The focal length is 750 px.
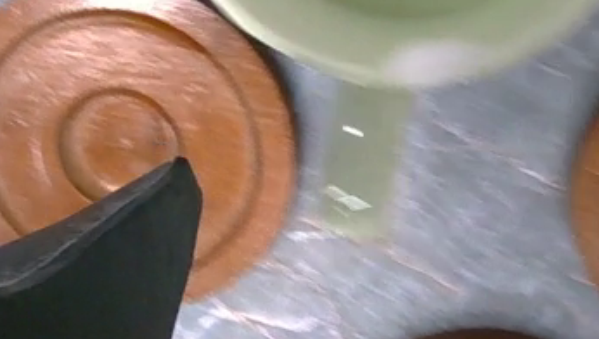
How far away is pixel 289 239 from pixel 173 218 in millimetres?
117

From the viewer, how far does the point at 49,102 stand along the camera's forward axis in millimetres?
242

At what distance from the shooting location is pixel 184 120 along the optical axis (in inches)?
9.32

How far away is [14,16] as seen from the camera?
23.3cm

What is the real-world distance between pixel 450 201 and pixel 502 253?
0.025 m

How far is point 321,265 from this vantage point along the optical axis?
0.256 m

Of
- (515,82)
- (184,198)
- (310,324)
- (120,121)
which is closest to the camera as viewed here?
(184,198)

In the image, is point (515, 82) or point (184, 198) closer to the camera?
point (184, 198)

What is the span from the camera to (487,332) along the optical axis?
252 mm

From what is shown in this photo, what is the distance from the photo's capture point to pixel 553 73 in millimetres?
219

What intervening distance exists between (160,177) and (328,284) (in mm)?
132

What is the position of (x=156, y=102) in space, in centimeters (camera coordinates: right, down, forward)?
(-4.3, -2.1, 23.7)

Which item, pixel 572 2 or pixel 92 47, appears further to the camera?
pixel 92 47

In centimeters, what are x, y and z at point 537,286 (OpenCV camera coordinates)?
(7.9, 3.9, 24.4)

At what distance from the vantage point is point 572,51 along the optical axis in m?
0.215

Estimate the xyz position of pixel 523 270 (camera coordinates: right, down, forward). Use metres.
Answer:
(0.074, 0.034, 0.243)

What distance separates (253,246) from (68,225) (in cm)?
13.3

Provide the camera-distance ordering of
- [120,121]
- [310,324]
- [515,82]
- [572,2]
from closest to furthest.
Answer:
[572,2] < [515,82] < [120,121] < [310,324]

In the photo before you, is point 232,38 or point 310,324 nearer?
point 232,38

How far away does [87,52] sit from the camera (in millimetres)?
234

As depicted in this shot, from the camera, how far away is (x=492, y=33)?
0.127 metres

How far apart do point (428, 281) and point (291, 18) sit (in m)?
0.139
